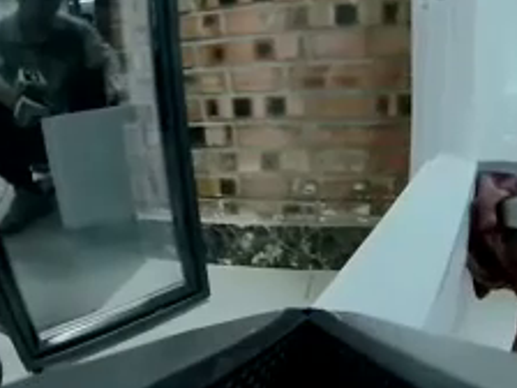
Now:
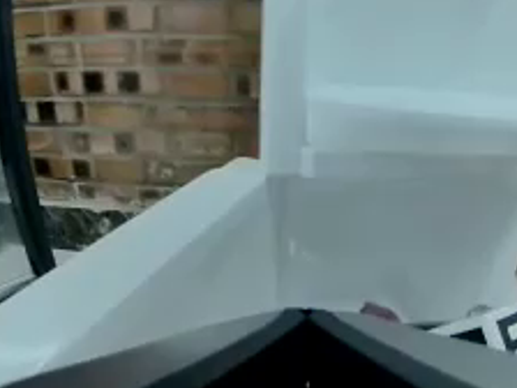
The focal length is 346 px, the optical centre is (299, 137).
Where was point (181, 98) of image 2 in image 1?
[324, 118]
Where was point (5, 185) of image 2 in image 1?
[164, 203]
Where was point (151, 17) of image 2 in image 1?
[296, 47]
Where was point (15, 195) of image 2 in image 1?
[178, 211]
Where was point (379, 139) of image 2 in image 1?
out of view
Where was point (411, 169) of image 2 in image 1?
out of view
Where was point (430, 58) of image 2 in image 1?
out of view
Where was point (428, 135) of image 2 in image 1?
out of view
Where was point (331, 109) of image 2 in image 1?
out of view
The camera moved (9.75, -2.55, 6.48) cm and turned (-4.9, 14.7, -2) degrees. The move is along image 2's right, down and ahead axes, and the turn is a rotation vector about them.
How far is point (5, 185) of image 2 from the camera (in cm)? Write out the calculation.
In image 1: (164, 203)
Lens distortion: too large to triangulate
Estimated depth ≈ 49.0 cm
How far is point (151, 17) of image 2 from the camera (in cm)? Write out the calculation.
In image 1: (296, 47)
Lens distortion: too large to triangulate
Estimated depth ≈ 58.4 cm
